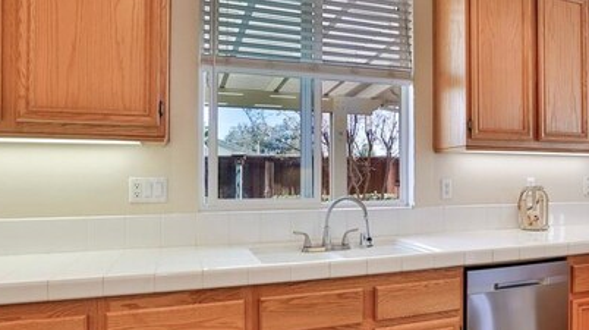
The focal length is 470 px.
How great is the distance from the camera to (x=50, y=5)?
1859 mm

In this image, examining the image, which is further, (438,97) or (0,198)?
(438,97)

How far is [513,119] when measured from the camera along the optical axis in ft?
7.79

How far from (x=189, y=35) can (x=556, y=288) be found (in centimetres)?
205

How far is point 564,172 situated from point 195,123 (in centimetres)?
225

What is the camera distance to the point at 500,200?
8.73ft

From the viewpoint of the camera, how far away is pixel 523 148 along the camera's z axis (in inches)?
94.4

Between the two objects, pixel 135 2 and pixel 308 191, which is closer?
pixel 135 2

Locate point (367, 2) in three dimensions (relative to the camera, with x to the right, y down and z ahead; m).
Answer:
(0.40, -0.87, 2.53)

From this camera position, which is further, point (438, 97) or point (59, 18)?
point (438, 97)

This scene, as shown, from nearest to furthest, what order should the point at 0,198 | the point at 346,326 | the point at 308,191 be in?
1. the point at 346,326
2. the point at 0,198
3. the point at 308,191

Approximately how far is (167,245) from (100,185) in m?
0.38

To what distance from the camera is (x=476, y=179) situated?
263 centimetres

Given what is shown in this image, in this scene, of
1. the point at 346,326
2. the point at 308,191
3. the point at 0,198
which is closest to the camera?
the point at 346,326

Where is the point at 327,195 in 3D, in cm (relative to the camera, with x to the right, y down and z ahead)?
(18, 17, 249)

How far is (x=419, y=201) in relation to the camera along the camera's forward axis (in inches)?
99.4

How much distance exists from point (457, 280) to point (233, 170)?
119 cm

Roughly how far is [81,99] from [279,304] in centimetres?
105

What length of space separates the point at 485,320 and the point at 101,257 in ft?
5.21

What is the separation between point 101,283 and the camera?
1536 mm

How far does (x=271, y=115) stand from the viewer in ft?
8.06

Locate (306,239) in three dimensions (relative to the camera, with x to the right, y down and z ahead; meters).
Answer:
(0.06, 0.36, 2.25)

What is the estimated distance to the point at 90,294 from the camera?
5.02 ft
